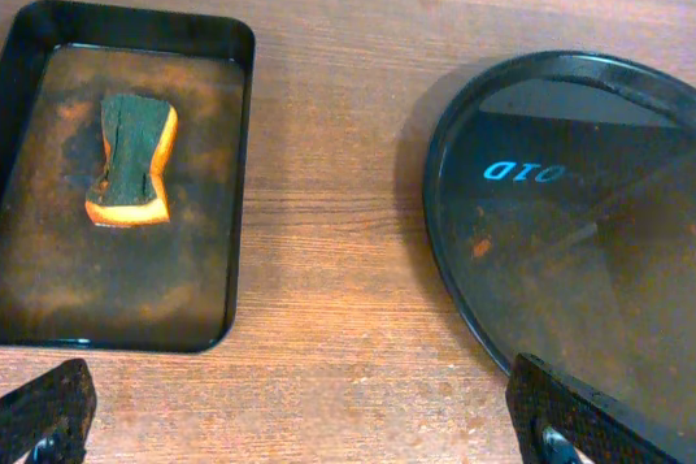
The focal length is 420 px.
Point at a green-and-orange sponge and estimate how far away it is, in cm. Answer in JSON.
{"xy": [134, 159], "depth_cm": 29.9}
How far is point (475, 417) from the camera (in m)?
0.291
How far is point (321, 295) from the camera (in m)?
0.311
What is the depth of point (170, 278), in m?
0.299
